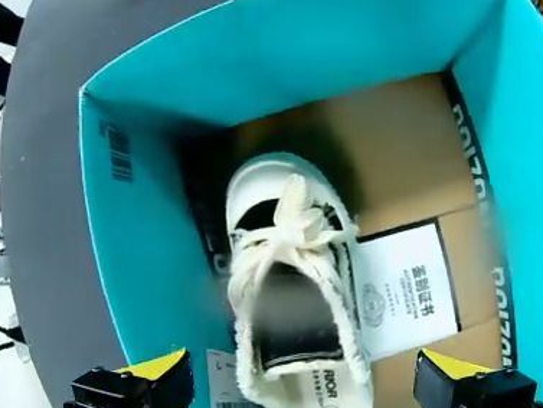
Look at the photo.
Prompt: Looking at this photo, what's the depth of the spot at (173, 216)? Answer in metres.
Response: 0.225 m.

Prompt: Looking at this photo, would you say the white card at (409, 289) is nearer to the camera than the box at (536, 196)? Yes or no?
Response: No.

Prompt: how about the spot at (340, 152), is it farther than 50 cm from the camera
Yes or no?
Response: No.

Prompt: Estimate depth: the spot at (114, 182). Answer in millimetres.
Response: 171 mm.

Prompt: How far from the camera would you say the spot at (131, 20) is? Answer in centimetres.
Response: 36.0 cm.

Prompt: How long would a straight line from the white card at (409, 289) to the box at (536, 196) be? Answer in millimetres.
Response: 139 mm.

